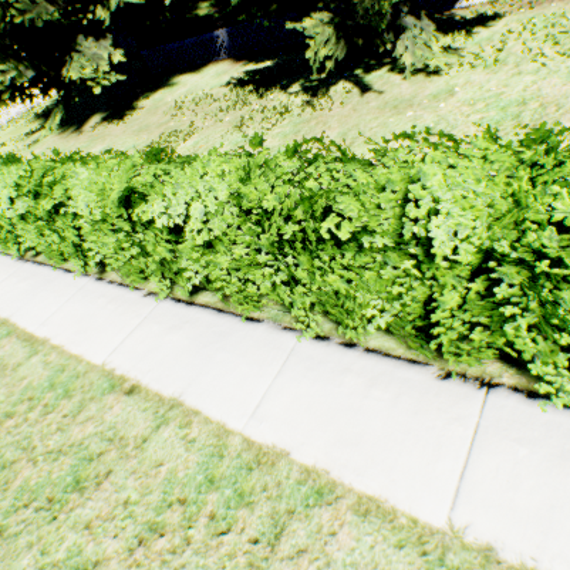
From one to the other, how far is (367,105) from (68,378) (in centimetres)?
719

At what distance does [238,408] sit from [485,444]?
207cm

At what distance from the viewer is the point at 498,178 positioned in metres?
2.99

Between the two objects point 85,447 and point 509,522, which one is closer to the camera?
point 509,522

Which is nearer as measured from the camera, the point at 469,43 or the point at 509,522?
the point at 509,522

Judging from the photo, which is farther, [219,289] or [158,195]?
[219,289]

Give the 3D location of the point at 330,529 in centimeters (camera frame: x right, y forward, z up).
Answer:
(30, 345, -165)

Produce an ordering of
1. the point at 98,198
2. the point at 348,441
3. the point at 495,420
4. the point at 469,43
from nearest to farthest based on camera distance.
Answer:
1. the point at 495,420
2. the point at 348,441
3. the point at 98,198
4. the point at 469,43

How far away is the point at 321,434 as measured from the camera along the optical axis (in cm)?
398

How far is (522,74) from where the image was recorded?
25.3 feet

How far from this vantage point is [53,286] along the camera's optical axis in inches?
289

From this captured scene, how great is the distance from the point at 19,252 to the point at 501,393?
845 cm

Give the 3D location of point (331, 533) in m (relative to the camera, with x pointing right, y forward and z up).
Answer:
(0.31, 3.42, -1.67)

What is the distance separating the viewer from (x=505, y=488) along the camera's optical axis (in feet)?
10.8

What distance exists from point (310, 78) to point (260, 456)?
398 inches

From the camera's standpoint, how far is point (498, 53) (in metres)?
8.54

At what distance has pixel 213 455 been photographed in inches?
163

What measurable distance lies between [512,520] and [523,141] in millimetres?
2528

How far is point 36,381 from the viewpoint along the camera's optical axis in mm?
5667

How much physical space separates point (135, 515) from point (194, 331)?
1.95m

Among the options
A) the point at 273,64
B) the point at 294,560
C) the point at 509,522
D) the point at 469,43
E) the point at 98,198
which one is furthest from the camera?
the point at 273,64

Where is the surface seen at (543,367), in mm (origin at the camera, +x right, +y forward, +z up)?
(1823, 3438, -553)

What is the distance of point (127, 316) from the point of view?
19.9 ft
